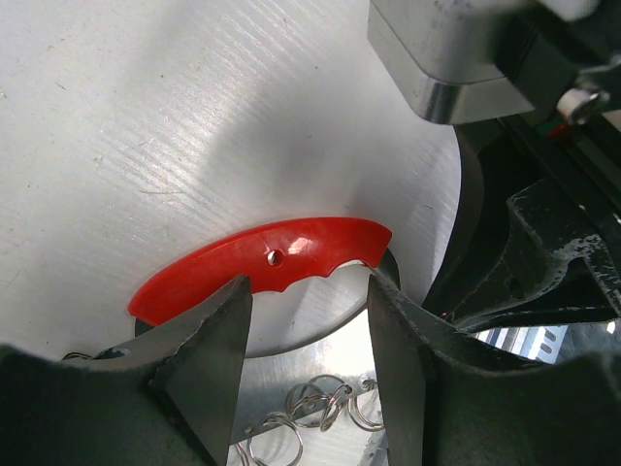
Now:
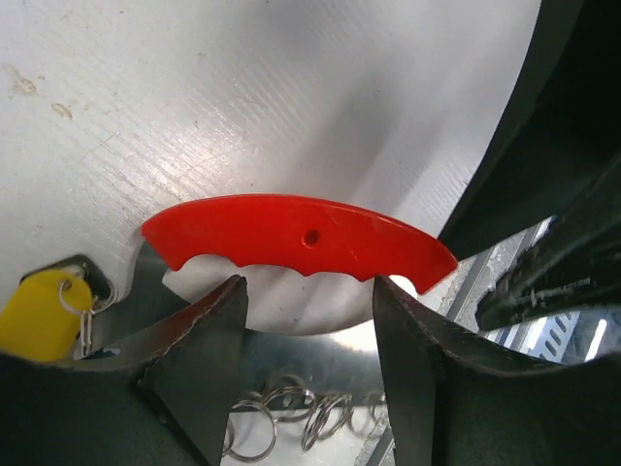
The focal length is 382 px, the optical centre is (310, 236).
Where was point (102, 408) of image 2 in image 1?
on the gripper
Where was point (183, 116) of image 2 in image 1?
[90, 231]
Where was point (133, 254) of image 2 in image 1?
hidden
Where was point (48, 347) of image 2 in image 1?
out of view
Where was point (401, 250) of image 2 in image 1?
moved
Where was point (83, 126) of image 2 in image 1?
out of view
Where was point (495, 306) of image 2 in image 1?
moved
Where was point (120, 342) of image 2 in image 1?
on the gripper
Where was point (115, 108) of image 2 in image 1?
[13, 245]
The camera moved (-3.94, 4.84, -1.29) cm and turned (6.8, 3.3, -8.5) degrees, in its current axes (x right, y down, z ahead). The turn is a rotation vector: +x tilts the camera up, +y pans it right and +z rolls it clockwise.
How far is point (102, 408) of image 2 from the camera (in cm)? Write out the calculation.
Match in image 1: it moves with the camera, so can't triangulate
Depth ≈ 5.2 cm
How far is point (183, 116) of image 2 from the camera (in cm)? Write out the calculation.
Match in image 1: (90, 231)
Lens distortion: small
Without the rotation = (90, 231) rotated by (-6.8, -3.3, 8.5) degrees = (60, 242)
Disparity in y = 242 − 116 = 126 px
Pixels from centre = 242 − 236 = 6 px
Depth = (focal length × move down − pixels from centre × move ahead) ÷ disparity = (382 × 4.84 − 6 × (-1.29)) ÷ 126 = (1848.88 − (-7.74)) ÷ 126 = 1856.62 ÷ 126 = 14.7 cm
